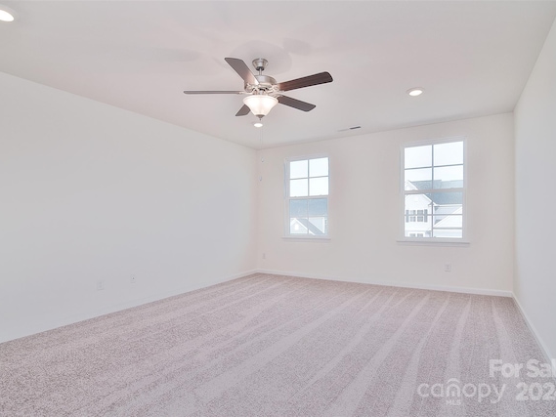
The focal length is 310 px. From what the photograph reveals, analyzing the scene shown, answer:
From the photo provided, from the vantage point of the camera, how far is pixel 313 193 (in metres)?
5.84

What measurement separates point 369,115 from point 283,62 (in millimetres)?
1961

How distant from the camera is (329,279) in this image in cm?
554

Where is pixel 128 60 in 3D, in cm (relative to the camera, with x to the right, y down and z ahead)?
(-132, -131, 272)

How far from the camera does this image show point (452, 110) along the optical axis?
4.13 m

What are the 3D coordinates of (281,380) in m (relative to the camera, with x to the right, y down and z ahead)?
(0.03, 1.21, 2.17)

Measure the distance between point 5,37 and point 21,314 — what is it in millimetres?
2500

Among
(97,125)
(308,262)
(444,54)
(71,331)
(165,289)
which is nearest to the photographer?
(444,54)

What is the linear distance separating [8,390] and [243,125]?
3806 mm

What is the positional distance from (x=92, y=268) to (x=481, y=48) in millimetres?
4503

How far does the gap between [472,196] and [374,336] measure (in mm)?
2780

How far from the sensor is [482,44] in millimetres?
2482

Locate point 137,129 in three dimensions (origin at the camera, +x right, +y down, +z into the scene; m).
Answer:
(-1.90, -1.07, 4.14)

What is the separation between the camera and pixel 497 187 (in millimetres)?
4291

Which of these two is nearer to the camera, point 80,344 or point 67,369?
point 67,369

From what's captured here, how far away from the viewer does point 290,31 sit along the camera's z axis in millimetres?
2299

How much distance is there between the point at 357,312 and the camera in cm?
368

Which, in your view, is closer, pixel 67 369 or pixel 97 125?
pixel 67 369

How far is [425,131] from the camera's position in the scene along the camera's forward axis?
477 centimetres

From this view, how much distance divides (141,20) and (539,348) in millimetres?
4071

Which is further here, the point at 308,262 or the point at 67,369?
the point at 308,262

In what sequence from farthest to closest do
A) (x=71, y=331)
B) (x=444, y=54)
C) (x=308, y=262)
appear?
(x=308, y=262) → (x=71, y=331) → (x=444, y=54)

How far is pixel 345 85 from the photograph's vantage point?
128 inches
